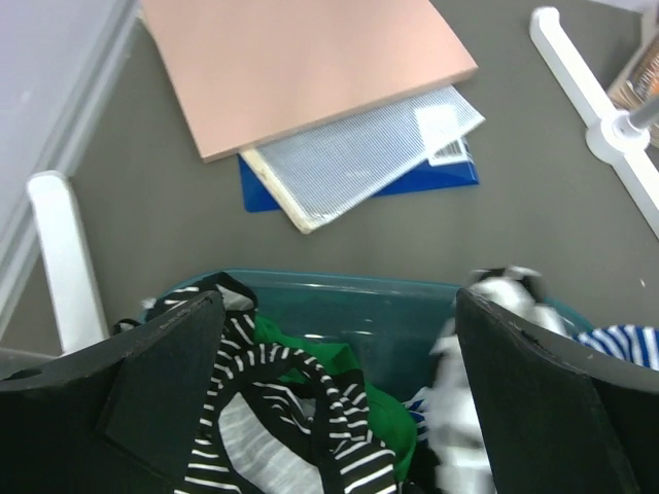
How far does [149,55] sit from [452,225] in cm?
37.5

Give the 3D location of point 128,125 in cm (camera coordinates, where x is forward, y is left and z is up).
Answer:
(40.5, 21.0, 12.5)

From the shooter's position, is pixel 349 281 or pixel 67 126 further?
pixel 67 126

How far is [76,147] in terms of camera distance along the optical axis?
1.304 ft

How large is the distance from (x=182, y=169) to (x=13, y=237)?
18.0 cm

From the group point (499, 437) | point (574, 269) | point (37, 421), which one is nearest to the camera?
point (37, 421)

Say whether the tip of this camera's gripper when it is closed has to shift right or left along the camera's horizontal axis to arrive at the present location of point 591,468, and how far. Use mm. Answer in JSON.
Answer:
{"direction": "right", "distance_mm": 44}

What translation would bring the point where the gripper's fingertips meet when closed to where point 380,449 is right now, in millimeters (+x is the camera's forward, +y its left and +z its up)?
(88, -26, -100)

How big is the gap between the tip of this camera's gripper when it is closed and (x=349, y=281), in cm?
14.7

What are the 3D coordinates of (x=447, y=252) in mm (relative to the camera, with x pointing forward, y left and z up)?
(403, -113, -5)

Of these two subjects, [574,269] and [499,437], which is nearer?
[499,437]

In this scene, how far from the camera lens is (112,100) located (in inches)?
16.24

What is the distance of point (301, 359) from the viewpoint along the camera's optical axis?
28.8cm

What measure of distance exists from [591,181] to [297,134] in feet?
1.10

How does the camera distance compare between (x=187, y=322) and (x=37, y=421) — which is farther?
(x=187, y=322)

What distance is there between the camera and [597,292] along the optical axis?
0.41 metres

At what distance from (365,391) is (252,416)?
0.257ft

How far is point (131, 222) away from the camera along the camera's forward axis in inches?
14.70

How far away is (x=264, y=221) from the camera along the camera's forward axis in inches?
15.33

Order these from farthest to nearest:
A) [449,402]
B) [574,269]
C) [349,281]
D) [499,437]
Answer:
[574,269] > [349,281] > [449,402] > [499,437]

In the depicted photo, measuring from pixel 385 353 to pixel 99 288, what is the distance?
0.846ft

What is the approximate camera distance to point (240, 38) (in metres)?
0.42

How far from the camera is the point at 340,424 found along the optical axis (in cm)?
25.2

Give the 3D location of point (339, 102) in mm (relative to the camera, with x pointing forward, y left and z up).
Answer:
(406, -4, 147)

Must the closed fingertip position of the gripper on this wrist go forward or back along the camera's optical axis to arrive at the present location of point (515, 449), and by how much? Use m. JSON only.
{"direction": "back", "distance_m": 0.051}

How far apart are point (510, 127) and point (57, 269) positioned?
1.577ft

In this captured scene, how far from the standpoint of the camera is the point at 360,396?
0.908 ft
